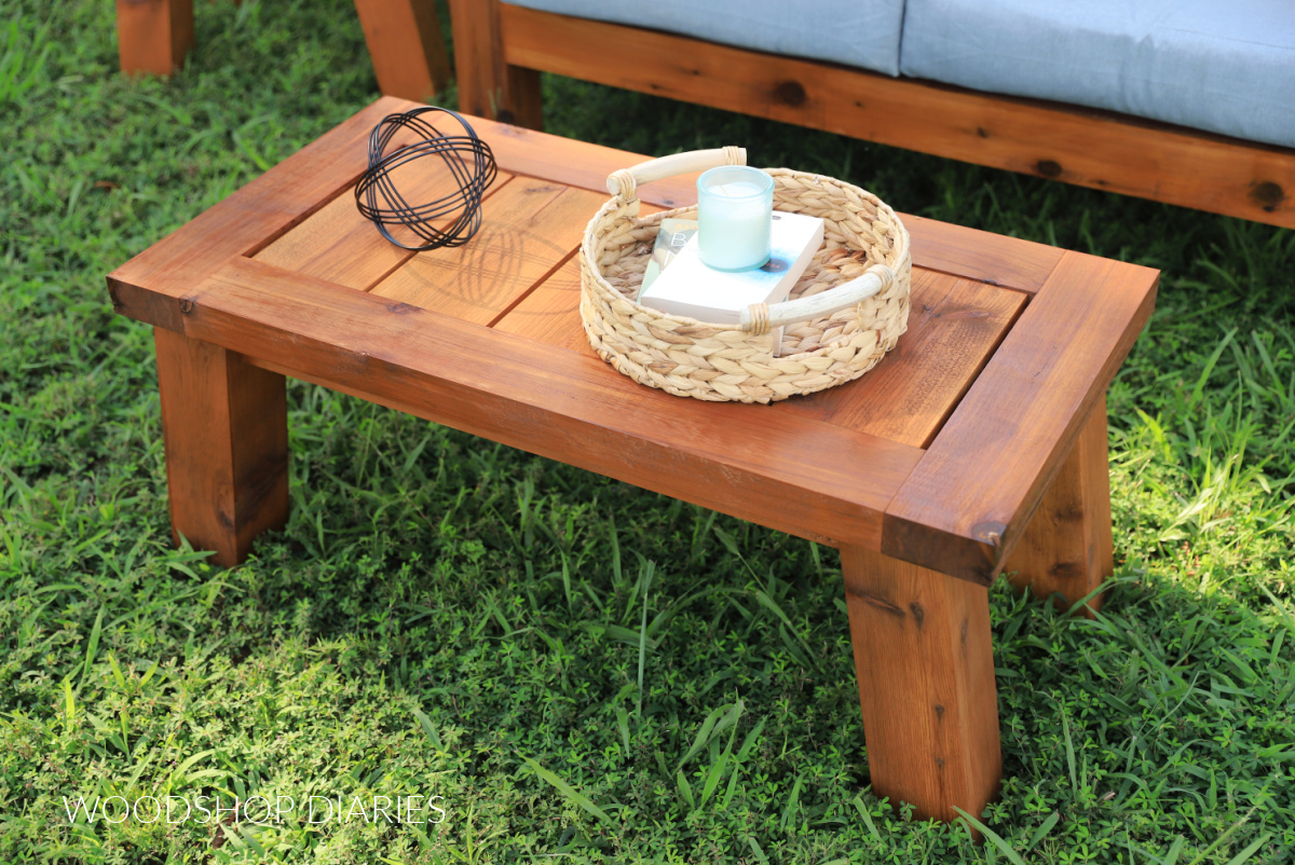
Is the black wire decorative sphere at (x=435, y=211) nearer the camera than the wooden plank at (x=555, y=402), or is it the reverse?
the wooden plank
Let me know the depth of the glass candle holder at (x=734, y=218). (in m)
1.802 m
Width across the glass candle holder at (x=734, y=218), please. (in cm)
7.6 cm
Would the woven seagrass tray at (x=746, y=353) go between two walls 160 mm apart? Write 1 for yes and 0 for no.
0
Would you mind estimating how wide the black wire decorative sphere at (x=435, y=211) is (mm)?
165 mm
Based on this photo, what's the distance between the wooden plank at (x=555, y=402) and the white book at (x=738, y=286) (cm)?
22.0 cm
